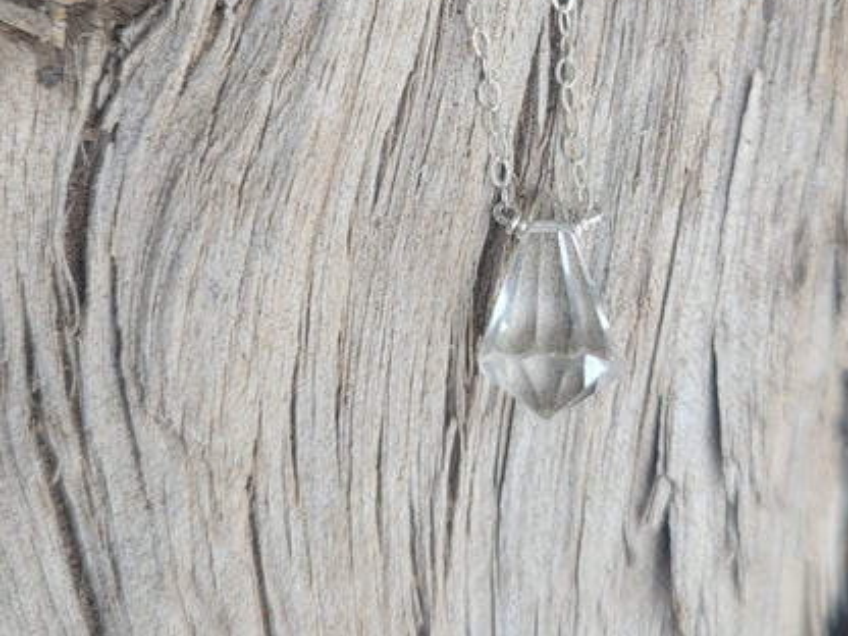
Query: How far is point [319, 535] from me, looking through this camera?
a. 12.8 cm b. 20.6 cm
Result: a
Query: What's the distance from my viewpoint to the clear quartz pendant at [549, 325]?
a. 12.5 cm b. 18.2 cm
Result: a
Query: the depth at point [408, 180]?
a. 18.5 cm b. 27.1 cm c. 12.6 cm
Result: c
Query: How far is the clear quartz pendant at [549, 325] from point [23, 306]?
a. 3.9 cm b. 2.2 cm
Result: a
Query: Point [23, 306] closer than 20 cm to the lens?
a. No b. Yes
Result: b
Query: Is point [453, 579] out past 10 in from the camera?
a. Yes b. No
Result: b
